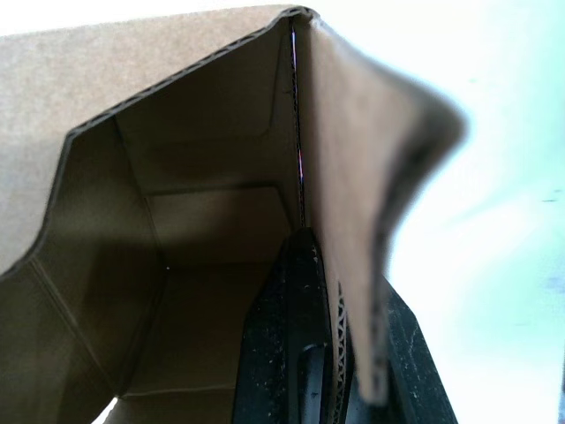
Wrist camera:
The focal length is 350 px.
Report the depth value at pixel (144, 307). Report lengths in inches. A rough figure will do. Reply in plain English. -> The camera is 5 inches from pixel (144, 307).
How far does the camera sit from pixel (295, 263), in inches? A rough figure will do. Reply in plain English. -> Looks like 3 inches.
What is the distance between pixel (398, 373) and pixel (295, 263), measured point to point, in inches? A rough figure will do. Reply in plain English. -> Roughly 1 inch.
